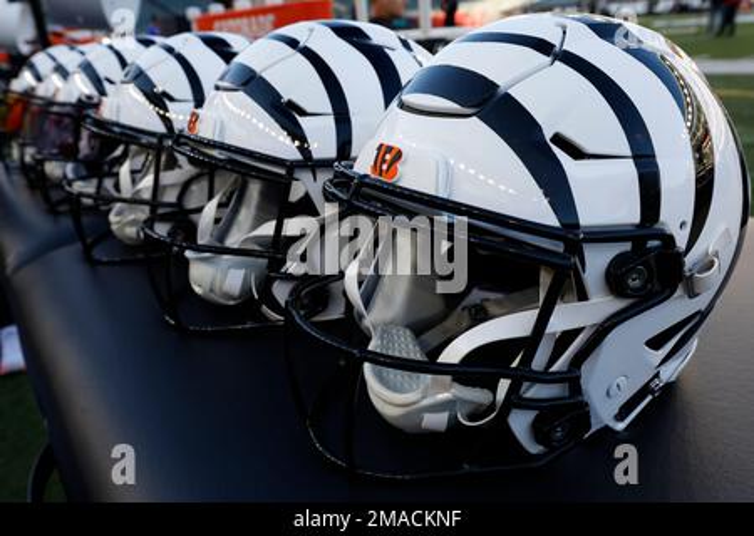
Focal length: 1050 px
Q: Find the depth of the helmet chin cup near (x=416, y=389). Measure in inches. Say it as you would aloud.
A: twenty-six inches
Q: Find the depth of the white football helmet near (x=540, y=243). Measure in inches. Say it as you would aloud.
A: twenty-four inches
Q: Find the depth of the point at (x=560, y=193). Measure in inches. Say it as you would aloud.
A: twenty-five inches
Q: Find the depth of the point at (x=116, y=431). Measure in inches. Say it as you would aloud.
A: twenty-eight inches
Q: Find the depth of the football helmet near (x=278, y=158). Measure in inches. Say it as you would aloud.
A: thirty-two inches
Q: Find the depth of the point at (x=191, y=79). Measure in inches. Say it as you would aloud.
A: forty-one inches
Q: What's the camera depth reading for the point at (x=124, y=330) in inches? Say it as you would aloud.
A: thirty-four inches
